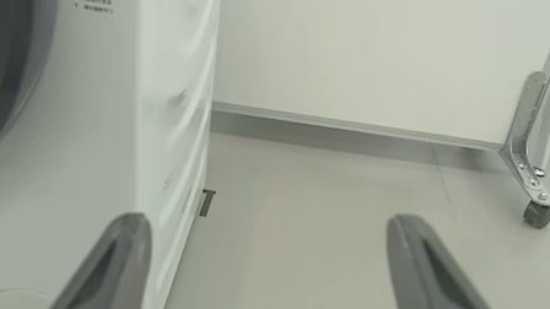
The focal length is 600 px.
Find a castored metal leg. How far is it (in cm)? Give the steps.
Pixel: (516, 151)
Edge pixels: (521, 93), (532, 225)
Apparent span = √((532 − 521)² + (225 − 93)²) = 132 px
Physical span ≈ 25.4 cm
Depth = focal length × physical span ÷ apparent span = 600 × 25.4 ÷ 132 = 115.5 cm
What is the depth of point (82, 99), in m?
0.482
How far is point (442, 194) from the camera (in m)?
1.163
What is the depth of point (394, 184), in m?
1.178
